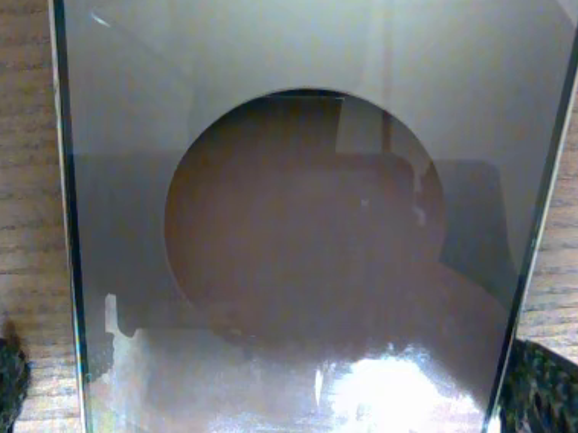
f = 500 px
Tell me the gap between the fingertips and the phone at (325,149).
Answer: Approximately 44 mm
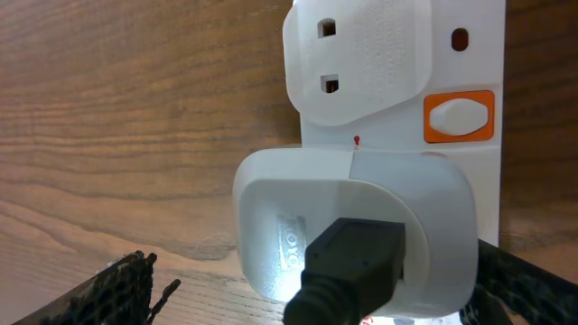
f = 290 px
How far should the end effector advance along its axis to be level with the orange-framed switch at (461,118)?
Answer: Approximately 18 mm
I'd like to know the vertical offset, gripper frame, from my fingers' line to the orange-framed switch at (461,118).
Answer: 45 mm up
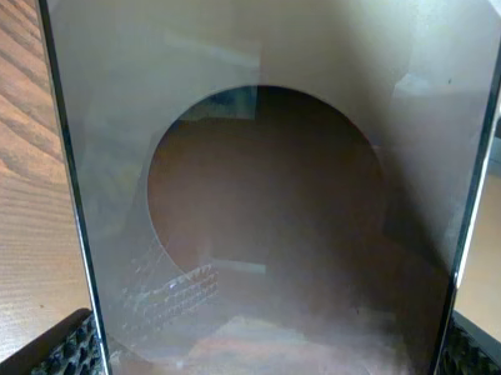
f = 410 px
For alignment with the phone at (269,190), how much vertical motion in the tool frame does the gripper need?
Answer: 36 mm up
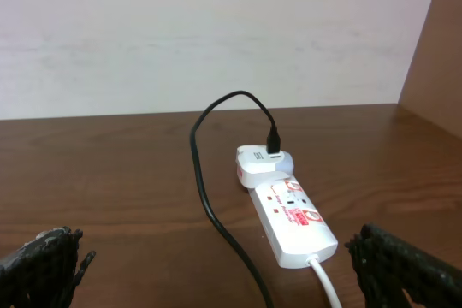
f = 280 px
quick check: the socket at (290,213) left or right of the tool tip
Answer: Right
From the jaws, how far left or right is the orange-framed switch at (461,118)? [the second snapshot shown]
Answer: 55 mm right
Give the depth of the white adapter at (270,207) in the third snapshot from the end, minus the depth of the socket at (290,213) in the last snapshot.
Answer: -218 mm
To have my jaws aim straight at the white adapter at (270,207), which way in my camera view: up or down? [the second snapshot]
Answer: Up
